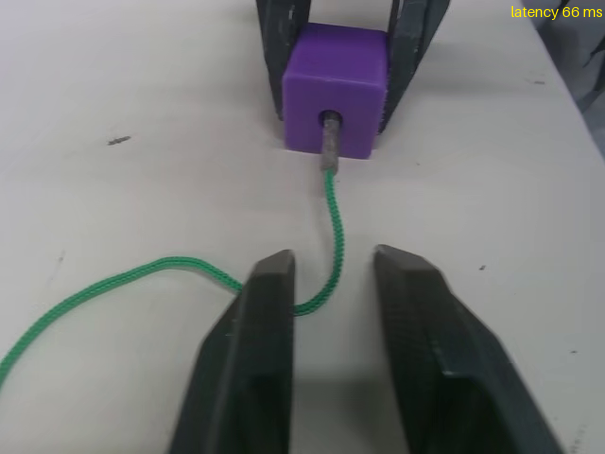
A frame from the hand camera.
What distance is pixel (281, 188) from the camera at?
11.9 cm.
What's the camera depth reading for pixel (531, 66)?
15.7 cm.
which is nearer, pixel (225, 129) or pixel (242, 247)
Pixel (242, 247).
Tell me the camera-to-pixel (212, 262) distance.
10.5 cm.
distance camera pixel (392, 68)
10.9 cm.
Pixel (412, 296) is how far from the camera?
7.0 cm.
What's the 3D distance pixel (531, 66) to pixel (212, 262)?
15.4 cm.
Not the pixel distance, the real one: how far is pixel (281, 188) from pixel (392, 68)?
4.9 cm.
